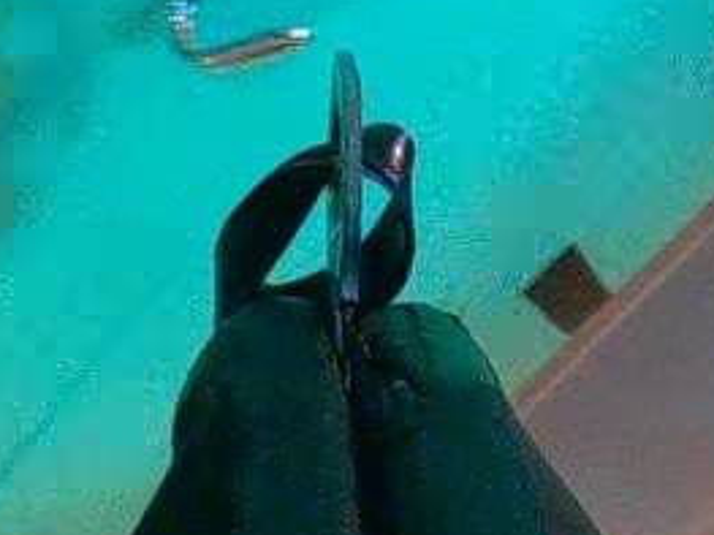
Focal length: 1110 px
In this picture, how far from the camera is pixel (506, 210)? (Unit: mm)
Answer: 257 millimetres
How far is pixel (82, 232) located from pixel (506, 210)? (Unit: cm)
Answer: 13 centimetres
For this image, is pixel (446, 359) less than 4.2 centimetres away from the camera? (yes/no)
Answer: no
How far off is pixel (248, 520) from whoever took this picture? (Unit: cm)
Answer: 7 centimetres
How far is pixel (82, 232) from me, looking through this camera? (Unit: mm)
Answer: 145 millimetres
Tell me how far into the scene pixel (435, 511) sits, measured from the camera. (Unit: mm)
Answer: 68 millimetres
